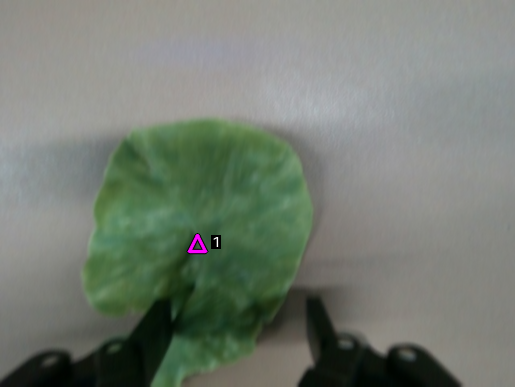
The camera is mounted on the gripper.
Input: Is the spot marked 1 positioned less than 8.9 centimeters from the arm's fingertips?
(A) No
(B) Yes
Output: (B) Yes
